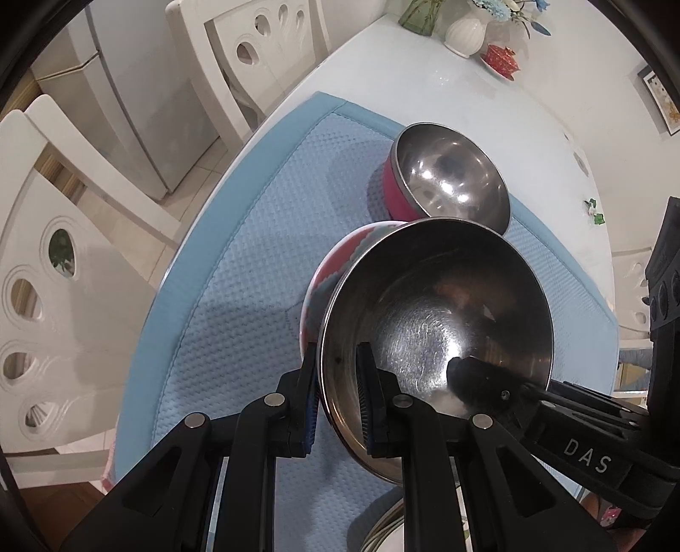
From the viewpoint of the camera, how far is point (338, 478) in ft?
0.540

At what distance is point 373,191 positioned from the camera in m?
0.220

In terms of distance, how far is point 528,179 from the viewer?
0.302 meters

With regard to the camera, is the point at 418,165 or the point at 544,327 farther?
the point at 418,165

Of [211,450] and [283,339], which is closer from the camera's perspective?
[211,450]

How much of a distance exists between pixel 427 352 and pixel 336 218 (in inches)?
4.92

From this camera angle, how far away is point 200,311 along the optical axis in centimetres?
17.0

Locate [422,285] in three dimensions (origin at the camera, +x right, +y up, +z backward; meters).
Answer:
(0.049, 0.000, -0.147)

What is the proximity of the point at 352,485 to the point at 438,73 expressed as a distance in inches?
23.12

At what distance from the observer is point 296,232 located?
198 millimetres

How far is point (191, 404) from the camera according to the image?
15.4 cm

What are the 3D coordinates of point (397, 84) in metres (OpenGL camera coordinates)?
(0.084, 0.286, -0.282)

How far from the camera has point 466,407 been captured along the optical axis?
0.137 metres

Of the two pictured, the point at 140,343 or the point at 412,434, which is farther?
the point at 140,343

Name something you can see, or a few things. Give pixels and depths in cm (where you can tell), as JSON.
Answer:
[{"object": "white round table", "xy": [425, 76], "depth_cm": 30.8}, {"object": "blue mat", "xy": [238, 271], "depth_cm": 18.2}, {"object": "green glass vase", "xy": [419, 15]}, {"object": "red lidded cup", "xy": [502, 59]}, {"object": "white vase", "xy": [465, 31]}]

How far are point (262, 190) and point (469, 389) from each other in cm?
21.1

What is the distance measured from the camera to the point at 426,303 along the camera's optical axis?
150 millimetres

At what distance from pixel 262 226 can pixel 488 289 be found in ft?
0.545
